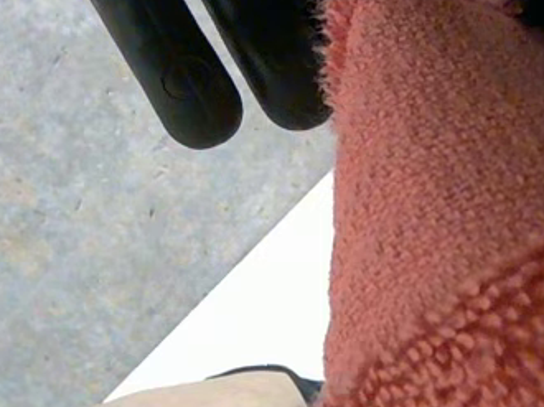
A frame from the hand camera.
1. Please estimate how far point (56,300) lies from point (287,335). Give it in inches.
9.5 inches
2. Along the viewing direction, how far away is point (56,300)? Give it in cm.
63.1 centimeters
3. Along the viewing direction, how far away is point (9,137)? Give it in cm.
59.4 centimeters
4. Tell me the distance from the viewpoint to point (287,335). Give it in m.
0.504 meters
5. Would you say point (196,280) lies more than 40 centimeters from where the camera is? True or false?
true
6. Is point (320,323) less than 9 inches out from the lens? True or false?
false
